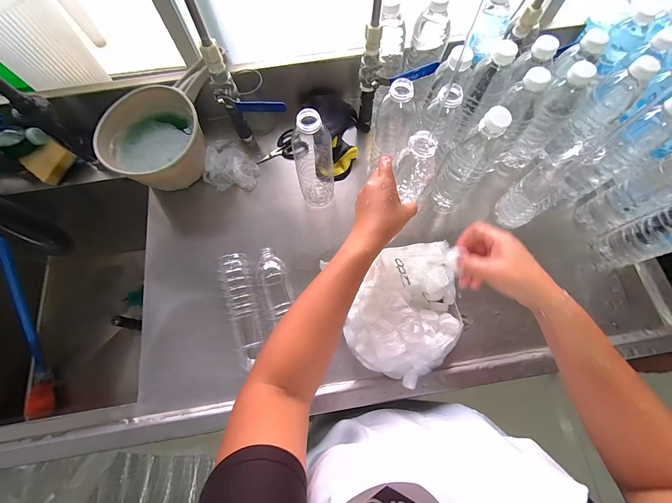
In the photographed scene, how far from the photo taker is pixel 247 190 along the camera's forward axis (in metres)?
0.603

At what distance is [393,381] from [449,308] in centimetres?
14.9

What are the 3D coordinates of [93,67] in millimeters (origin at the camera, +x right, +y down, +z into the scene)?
(-484, -367, 606)

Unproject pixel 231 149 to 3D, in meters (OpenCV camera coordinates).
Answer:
(-0.208, -0.202, 0.604)

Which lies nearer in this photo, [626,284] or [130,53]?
[626,284]

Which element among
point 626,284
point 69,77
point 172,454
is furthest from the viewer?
point 172,454

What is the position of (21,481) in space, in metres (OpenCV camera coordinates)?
(-0.663, 0.485, 0.643)

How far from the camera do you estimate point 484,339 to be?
504 millimetres

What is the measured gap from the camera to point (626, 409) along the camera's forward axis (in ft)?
0.996

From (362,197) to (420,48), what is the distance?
0.317 meters

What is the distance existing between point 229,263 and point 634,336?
677mm

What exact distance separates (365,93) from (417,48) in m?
0.112

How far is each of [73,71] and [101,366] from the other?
765 millimetres

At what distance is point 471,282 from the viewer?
0.415m

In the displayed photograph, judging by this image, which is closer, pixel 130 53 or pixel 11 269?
pixel 130 53

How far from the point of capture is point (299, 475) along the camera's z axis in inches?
9.38

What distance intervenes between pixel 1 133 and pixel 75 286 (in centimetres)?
45.1

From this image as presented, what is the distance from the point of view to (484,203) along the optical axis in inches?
25.50

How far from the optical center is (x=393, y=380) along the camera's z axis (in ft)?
1.564

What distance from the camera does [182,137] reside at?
0.568 meters

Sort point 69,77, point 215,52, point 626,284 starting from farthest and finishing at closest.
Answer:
point 69,77
point 626,284
point 215,52

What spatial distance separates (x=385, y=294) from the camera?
449 millimetres

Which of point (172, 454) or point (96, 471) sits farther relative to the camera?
point (172, 454)
